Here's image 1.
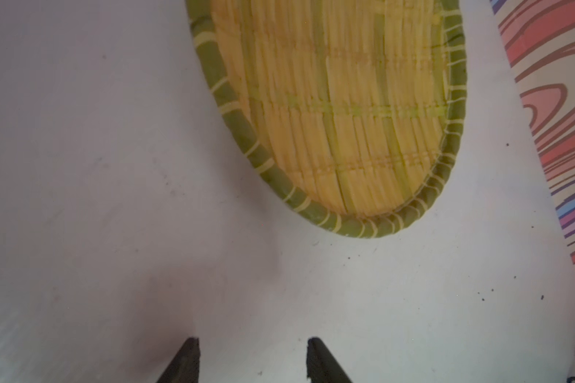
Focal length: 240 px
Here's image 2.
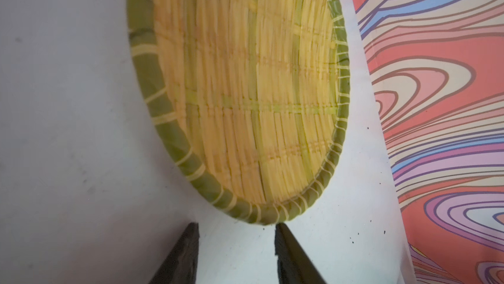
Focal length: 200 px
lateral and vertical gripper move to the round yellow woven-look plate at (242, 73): right by 0.4 centimetres; up by 6.3 centimetres
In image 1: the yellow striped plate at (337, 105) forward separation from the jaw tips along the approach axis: 7.3 centimetres
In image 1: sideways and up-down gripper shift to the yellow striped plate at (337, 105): right by 4.3 centimetres; up by 7.8 centimetres
